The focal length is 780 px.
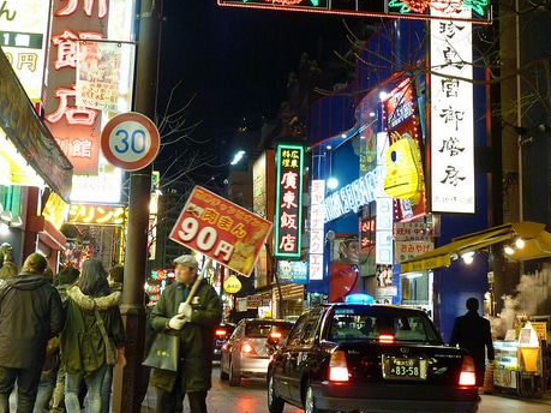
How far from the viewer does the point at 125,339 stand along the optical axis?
7.84 meters

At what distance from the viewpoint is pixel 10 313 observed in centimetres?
751

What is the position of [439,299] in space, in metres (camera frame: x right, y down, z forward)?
(5.01, 2.84, 23.50)

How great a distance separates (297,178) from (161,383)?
31.2 metres

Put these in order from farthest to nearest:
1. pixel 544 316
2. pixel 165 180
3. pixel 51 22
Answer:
pixel 165 180
pixel 544 316
pixel 51 22

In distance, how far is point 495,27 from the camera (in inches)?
796

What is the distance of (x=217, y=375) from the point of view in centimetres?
2211

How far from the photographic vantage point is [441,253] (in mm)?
16005

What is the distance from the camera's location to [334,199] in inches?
1357

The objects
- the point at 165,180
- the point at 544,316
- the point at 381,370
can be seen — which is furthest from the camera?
the point at 165,180

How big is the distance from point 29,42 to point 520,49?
44.5ft

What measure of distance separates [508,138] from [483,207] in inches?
128

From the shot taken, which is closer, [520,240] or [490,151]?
[520,240]

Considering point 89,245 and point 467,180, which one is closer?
point 467,180

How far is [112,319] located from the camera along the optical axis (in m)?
8.10

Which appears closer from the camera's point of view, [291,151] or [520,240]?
[520,240]

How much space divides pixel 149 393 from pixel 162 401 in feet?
28.2

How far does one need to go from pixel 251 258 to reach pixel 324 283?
30.4 meters

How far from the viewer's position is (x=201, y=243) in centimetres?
822

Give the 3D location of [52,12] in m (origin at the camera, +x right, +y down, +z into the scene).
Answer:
(-3.36, -2.92, 11.82)

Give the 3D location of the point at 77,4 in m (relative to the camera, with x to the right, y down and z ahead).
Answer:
(-3.29, -3.36, 13.01)

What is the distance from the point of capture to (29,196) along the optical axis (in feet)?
60.5

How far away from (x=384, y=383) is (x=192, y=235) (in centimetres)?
303
